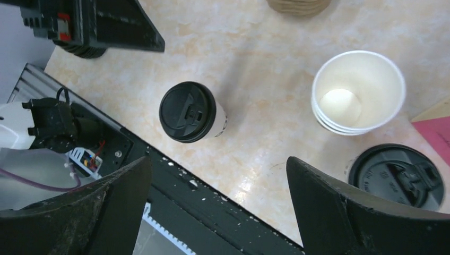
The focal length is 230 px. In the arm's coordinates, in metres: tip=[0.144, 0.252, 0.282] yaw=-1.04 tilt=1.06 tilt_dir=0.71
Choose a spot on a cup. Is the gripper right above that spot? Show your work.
Cup: at (358, 95)
Spot straight below the gripper: (267, 164)
Error right in the image ≈ 0.140 m
Error up in the image ≈ 0.098 m
Image right, in the arm's axes = (cos(yaw), sin(yaw)) = (cos(-1.04), sin(-1.04)) = (0.506, -0.862)
Image up, in the arm's axes = (-sin(yaw), cos(yaw)) = (0.862, 0.506)
Move = error right · image right + error up · image up = 0.140 · (0.506, -0.862) + 0.098 · (0.862, 0.506) = (0.155, -0.071) m
Target = tip + move = (0.144, 0.252) + (0.155, -0.071) = (0.299, 0.181) m
Length of the move = √(0.155² + (-0.071)²) = 0.170 m
Lined up (within 0.02 m)? 0.170 ≥ 0.02, so no
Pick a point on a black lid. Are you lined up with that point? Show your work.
Black lid: at (188, 103)
Spot straight below the gripper: (267, 164)
Error right in the image ≈ -0.094 m
Error up in the image ≈ 0.084 m
Image right, in the arm's axes = (cos(yaw), sin(yaw)) = (cos(-1.04), sin(-1.04)) = (0.506, -0.862)
Image up, in the arm's axes = (-sin(yaw), cos(yaw)) = (0.862, 0.506)
Move = error right · image right + error up · image up = -0.094 · (0.506, -0.862) + 0.084 · (0.862, 0.506) = (0.025, 0.124) m
Target = tip + move = (0.144, 0.252) + (0.025, 0.124) = (0.169, 0.376) m
Length of the move = √(0.025² + 0.124²) = 0.126 m
Lined up (within 0.02 m)? 0.126 ≥ 0.02, so no
